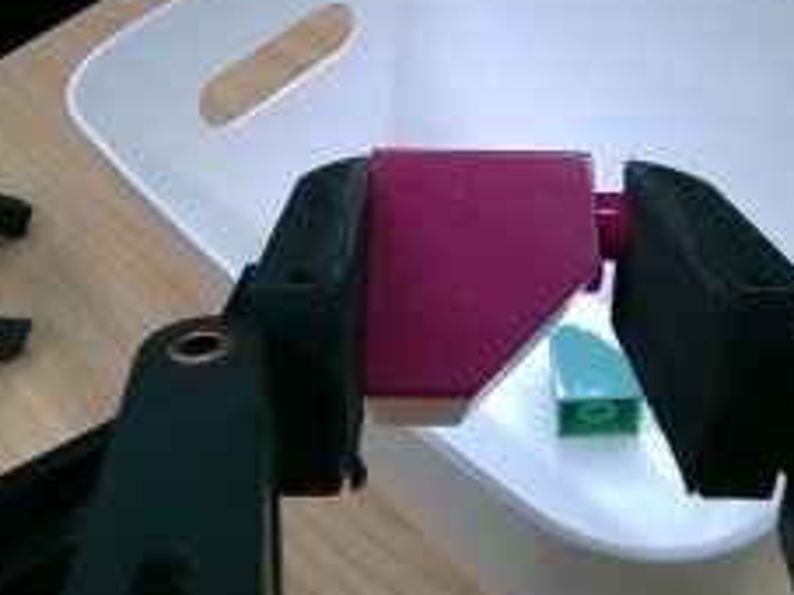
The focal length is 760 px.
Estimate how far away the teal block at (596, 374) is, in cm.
28.6
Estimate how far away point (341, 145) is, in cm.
37.3
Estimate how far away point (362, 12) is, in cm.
34.7
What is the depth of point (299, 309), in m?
0.07
